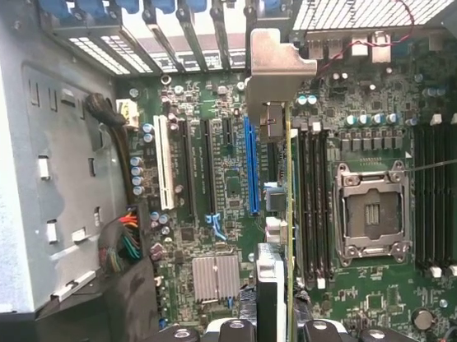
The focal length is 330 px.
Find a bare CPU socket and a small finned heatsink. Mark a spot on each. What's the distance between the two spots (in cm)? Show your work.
Bare CPU socket: pixel (371, 214), depth ≈ 31.9 cm
Small finned heatsink: pixel (214, 276), depth ≈ 31.7 cm
Gap across the image ≈ 16.6 cm
Depth gap = 31.9 − 31.7 = 0.2 cm
Straight-line distance = √(gap across the image² + depth gap²) = √(16.6² + 0.2²) = 16.6 cm
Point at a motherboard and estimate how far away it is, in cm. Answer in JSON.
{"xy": [233, 190], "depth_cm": 31.4}
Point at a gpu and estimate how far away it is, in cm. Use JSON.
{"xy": [272, 284], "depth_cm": 12.5}
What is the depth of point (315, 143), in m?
0.31
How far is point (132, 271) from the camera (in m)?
0.25
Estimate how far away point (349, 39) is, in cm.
28.3
